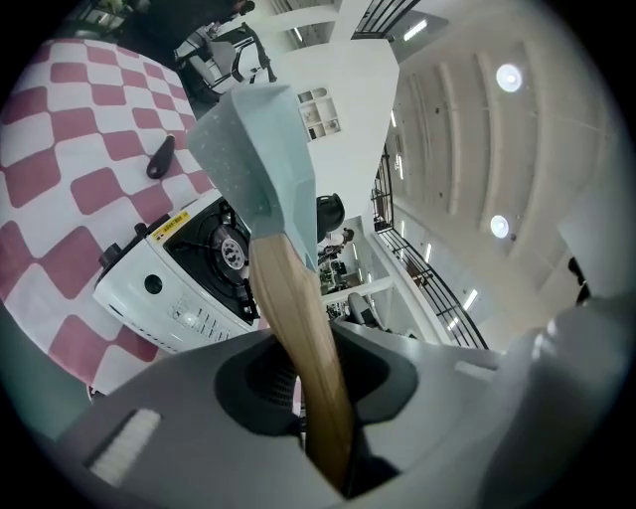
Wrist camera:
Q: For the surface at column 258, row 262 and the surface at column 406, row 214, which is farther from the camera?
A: The surface at column 406, row 214
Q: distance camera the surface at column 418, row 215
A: 6.35m
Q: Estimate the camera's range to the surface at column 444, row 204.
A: 5.00m
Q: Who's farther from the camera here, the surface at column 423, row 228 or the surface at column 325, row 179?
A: The surface at column 423, row 228
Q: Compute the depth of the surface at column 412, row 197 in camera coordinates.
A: 6.89m
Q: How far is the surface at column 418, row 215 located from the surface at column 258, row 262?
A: 8.33m
